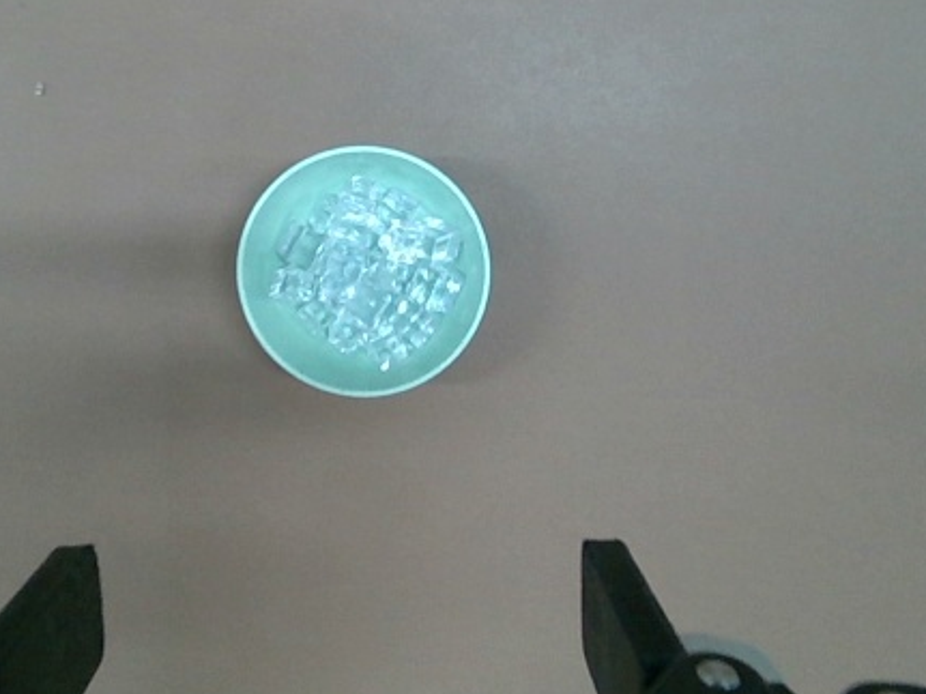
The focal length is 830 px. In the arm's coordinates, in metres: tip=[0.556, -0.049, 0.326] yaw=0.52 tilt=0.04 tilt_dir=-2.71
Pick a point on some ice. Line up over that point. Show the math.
Ice: at (366, 278)
Spot straight below the gripper: (395, 301)
Gap right in the image ≈ -0.016 m
Gap up in the image ≈ 0.014 m
Image right, in the arm's axes = (cos(yaw), sin(yaw)) = (cos(0.52), sin(0.52)) = (0.868, 0.497)
Image up, in the arm's axes = (-sin(yaw), cos(yaw)) = (-0.497, 0.868)
Move = gap right × image right + gap up × image up = -0.016 × (0.868, 0.497) + 0.014 × (-0.497, 0.868) = (-0.021, 0.004) m
Target = tip + move = (0.556, -0.049) + (-0.021, 0.004) = (0.535, -0.045) m
Distance to move = √((-0.021)² + 0.004²) = 0.021 m
Lined up before the move (within 0.02 m)? 0.021 ≥ 0.02, so no
